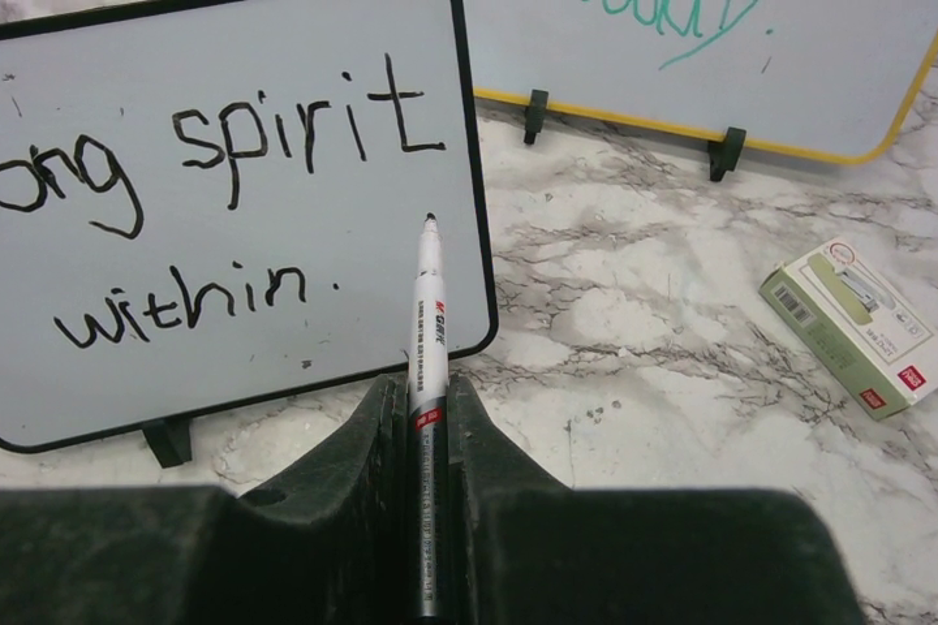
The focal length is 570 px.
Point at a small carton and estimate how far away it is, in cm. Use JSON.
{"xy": [864, 327], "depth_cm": 35.3}
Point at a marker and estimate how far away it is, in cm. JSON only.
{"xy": [426, 314], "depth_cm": 15.1}
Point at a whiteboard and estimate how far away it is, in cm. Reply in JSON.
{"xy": [181, 195], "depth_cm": 27.0}
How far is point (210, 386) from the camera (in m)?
0.326
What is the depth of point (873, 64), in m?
0.389
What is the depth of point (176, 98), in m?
0.250
